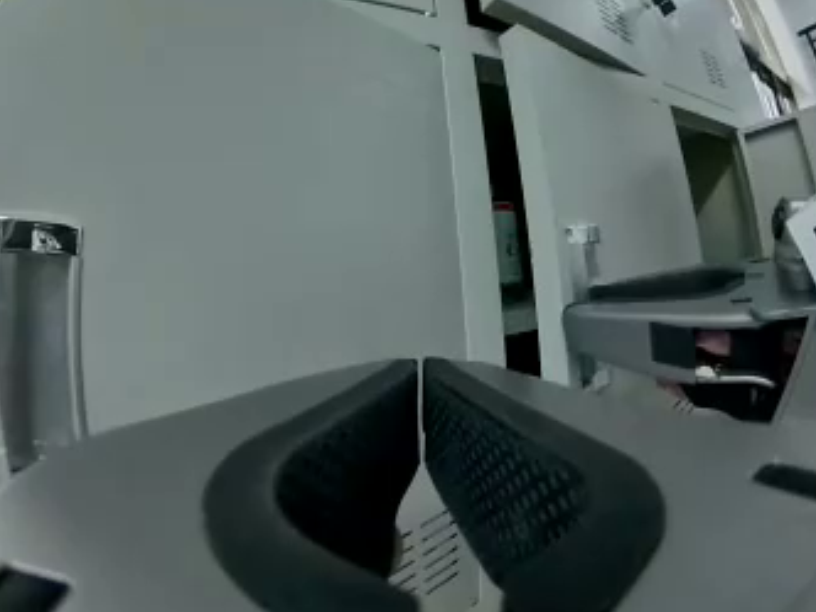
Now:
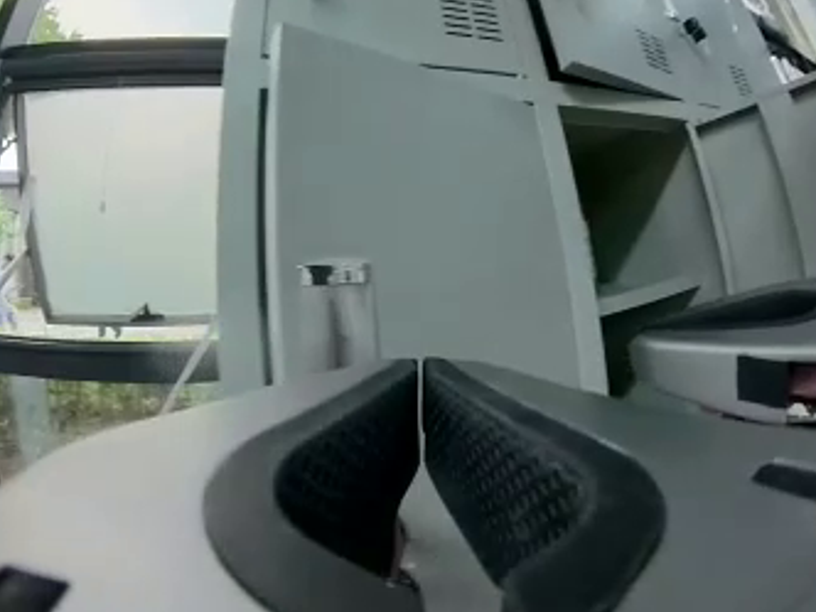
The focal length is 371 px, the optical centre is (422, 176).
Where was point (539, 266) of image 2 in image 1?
[417, 261]
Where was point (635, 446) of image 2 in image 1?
on the gripper
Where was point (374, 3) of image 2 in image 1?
out of view
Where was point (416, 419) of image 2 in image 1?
on the gripper
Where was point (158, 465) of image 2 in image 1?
on the gripper
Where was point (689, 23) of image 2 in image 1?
out of view
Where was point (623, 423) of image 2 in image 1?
on the gripper
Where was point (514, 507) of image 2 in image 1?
on the gripper
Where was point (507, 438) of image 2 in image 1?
on the gripper
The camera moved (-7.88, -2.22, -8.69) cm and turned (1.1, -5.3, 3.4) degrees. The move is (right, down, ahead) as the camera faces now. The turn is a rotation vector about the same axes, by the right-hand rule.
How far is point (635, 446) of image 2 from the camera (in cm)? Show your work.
Same point in image 1: it moves with the camera, so can't triangulate
Depth ≈ 5.6 cm
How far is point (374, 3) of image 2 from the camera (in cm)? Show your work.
Same point in image 1: out of view, so can't triangulate
Depth ≈ 34.6 cm
